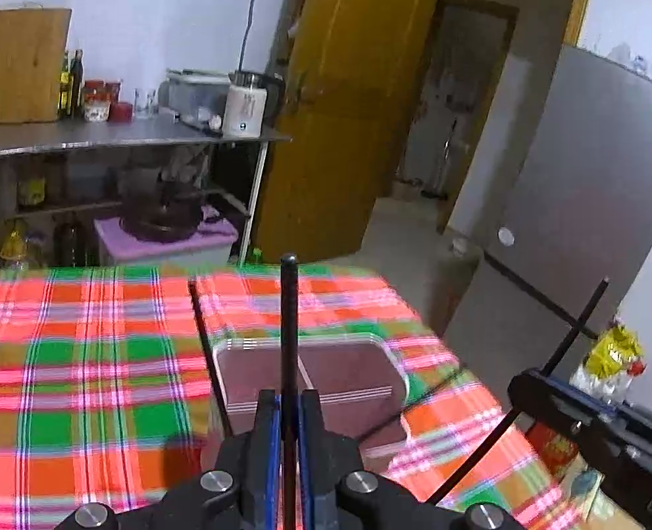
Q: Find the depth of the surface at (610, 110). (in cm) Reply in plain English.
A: The depth of the surface at (610, 110) is 90 cm.
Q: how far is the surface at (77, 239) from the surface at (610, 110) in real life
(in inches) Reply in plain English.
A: The real-world distance between the surface at (610, 110) and the surface at (77, 239) is approximately 77 in.
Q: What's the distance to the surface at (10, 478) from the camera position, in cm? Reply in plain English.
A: From where the picture was taken, the surface at (10, 478) is about 24 cm away.
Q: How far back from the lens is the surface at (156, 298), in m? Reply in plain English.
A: Looking through the camera, the surface at (156, 298) is about 0.53 m away.
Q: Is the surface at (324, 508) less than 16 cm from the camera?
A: yes
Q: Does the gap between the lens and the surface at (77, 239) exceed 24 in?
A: yes
